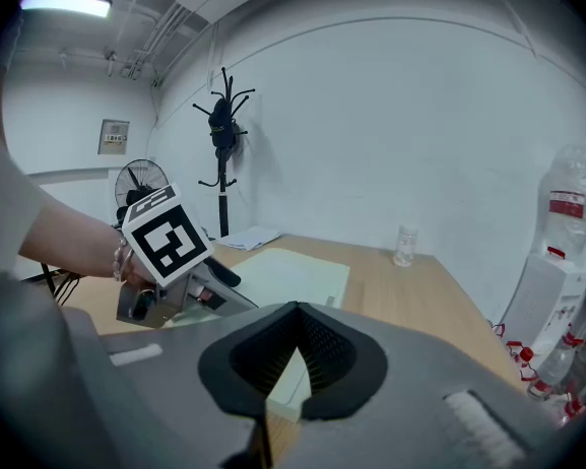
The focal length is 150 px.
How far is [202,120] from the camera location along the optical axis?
1097 mm

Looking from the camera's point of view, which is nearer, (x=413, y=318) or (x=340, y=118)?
(x=413, y=318)

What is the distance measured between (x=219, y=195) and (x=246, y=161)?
0.957 feet

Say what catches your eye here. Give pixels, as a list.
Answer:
- folder (296, 268)

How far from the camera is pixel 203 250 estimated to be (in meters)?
0.138

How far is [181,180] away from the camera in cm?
142.8

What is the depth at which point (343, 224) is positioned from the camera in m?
0.720

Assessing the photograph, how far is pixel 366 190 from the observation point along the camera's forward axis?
638mm

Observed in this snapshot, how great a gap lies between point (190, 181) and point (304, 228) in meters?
1.295

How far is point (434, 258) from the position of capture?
0.511m

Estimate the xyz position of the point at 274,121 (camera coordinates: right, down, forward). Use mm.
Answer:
(-112, -668, 777)

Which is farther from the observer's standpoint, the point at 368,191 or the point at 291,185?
the point at 291,185

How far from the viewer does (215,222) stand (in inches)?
47.84

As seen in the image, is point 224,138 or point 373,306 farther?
point 224,138

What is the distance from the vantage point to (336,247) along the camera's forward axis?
68.2 cm

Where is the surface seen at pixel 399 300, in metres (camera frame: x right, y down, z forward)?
(0.252, 0.161, 0.305)

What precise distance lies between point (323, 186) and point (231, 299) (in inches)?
26.76

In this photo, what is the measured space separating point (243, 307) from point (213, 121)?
89.2 centimetres
